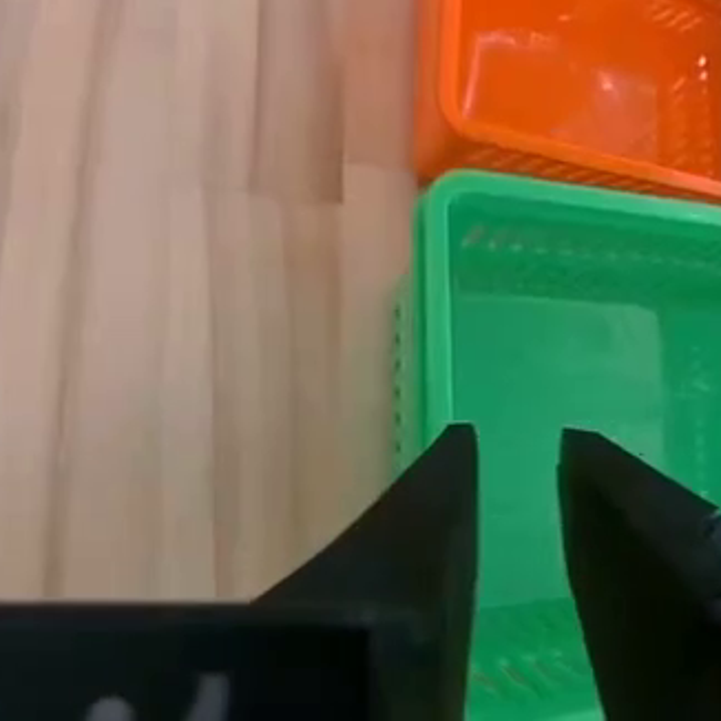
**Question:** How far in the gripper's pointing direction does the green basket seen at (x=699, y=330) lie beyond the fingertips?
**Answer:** around 137mm

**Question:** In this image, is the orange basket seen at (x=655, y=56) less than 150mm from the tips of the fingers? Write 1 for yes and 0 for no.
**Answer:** 0

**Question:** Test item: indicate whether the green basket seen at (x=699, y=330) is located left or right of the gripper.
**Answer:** right

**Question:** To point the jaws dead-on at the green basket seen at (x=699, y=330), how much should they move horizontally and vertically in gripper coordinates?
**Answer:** right by 73mm, down by 33mm

